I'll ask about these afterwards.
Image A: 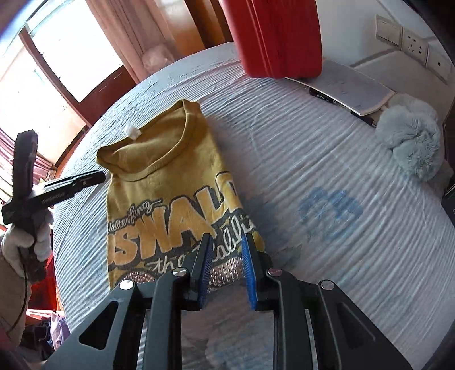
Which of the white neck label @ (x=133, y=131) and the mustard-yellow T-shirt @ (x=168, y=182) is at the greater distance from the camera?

The white neck label

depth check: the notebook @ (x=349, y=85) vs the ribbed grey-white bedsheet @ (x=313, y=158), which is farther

The notebook

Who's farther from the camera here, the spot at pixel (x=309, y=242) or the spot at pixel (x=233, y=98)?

The spot at pixel (x=233, y=98)

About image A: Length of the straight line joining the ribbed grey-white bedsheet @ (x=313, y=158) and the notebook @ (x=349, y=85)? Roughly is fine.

208 millimeters

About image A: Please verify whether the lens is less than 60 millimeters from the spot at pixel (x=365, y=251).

No

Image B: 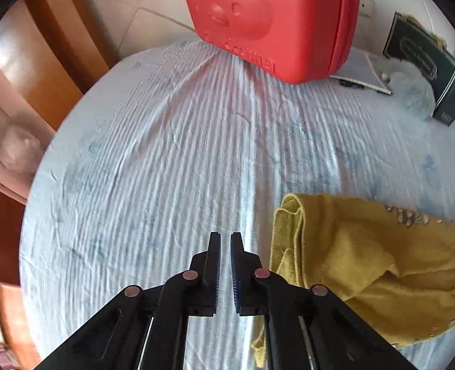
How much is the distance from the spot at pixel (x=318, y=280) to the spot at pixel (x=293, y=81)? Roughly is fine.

233 millimeters

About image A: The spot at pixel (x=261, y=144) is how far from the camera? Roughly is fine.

222 millimeters

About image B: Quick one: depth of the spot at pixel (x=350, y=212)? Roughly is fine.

144 millimeters

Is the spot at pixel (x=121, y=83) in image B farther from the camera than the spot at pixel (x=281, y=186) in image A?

Yes

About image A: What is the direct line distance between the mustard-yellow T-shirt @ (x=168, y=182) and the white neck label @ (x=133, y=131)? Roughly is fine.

137 millimeters

